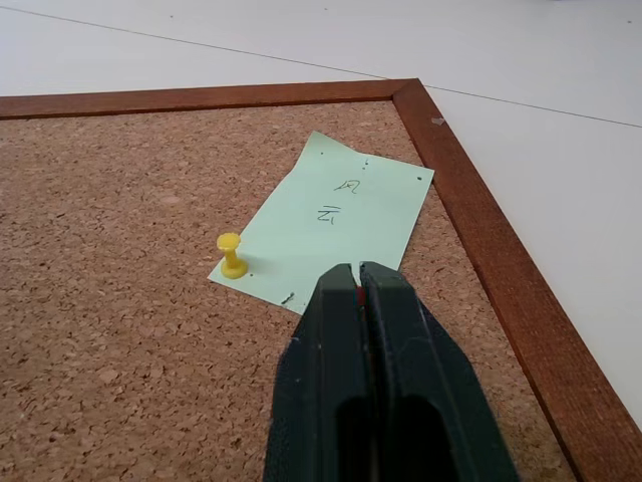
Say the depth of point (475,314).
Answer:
Approx. 10.6 centimeters.
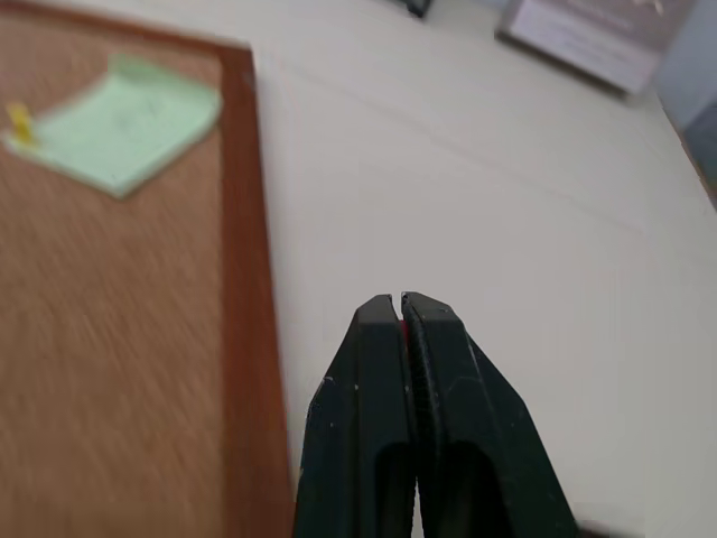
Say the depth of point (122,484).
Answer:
Approx. 10.5 centimeters.
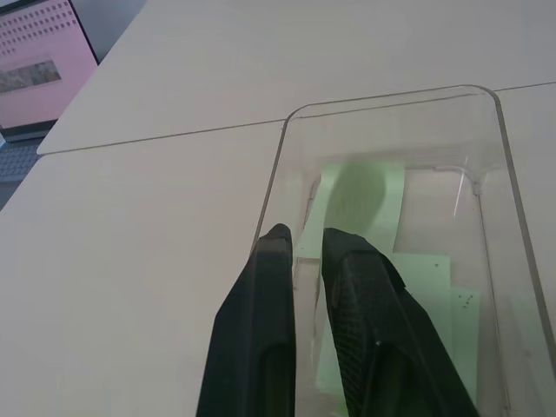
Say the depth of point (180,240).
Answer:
Approx. 23.3 centimeters.
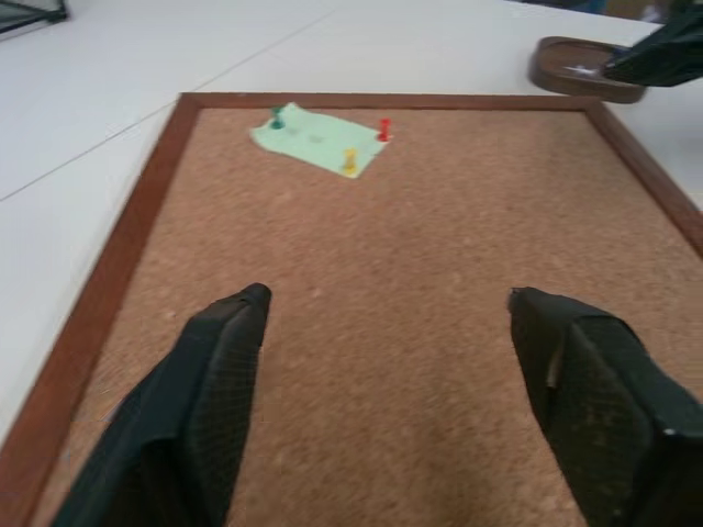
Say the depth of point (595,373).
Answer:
Approx. 6.7 centimeters.
